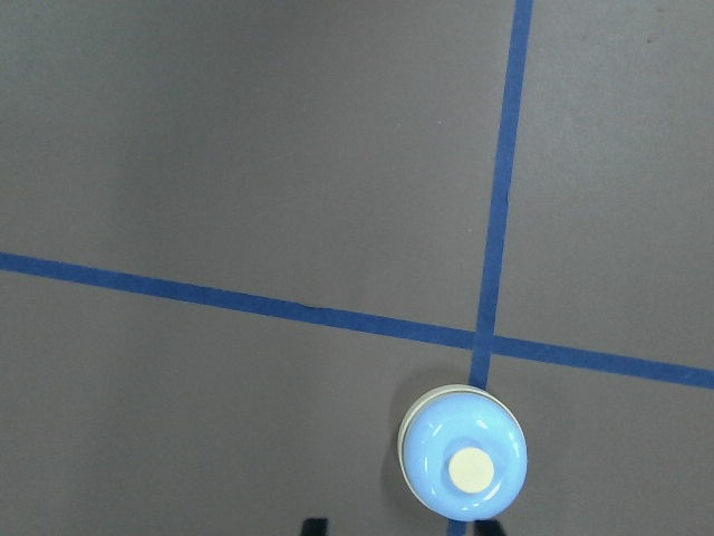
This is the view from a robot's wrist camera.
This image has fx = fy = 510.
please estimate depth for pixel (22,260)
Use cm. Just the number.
29.2
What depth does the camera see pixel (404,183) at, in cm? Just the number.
28.8
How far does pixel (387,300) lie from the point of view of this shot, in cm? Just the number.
28.1
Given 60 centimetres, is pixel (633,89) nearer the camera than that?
yes
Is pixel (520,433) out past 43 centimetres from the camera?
no
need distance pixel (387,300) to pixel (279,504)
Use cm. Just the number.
12.2
